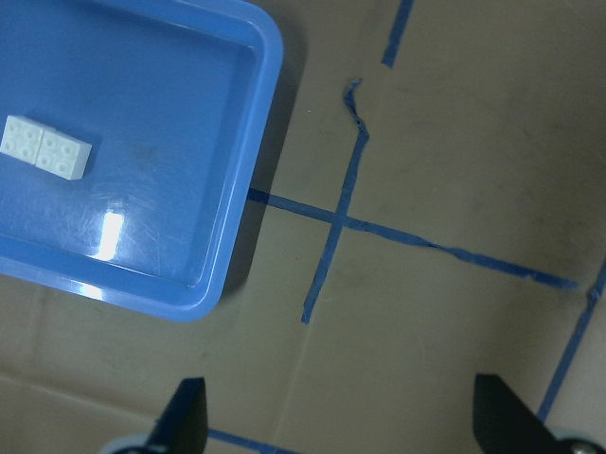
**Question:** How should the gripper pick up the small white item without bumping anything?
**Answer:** From above, across its narrow sides

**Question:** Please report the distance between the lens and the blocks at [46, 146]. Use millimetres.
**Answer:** ~366 mm.

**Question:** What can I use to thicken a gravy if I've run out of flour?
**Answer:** Cornstarch mixed with cold water

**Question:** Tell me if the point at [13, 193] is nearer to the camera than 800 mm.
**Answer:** Yes.

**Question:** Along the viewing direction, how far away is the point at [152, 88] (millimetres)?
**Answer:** ~373 mm.

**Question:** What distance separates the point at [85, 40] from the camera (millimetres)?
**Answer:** ~369 mm.

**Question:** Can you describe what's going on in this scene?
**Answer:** A camera looks down on a brownish surface marked with strips of dark blue tape, some of which cross each other. A blue tray sits at the upper left with a small white blocky item inside it. Dark gripper tips show at the bottom edge, and they aren't holding anything.

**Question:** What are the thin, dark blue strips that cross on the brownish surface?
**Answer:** Strips of tape

